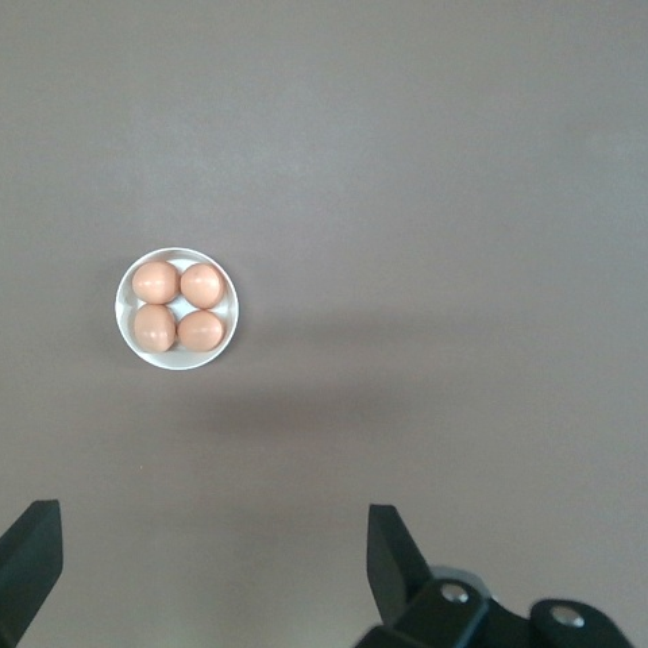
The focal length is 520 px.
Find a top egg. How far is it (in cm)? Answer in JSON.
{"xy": [157, 277], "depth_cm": 49.5}
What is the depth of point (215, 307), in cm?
52.3
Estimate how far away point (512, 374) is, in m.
0.550
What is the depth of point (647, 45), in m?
0.495
